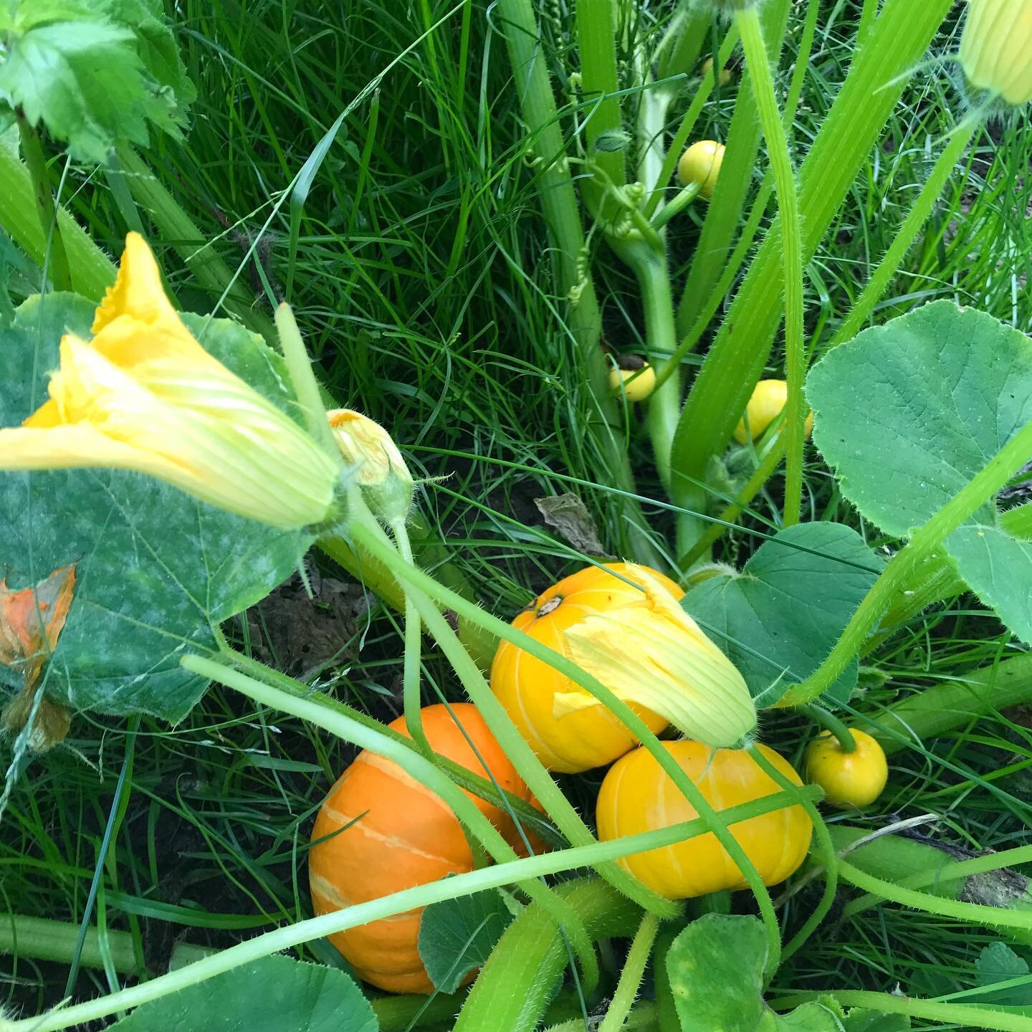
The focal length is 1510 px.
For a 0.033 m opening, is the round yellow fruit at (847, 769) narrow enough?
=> No
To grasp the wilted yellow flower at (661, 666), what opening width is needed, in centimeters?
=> Roughly 4.4 cm.
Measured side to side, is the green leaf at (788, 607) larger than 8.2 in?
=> No
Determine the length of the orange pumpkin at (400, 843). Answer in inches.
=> Roughly 6.3 in.
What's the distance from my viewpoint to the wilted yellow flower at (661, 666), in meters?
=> The wilted yellow flower at (661, 666) sits about 0.657 m away.
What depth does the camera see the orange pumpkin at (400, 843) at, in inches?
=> Approximately 33.5 in.
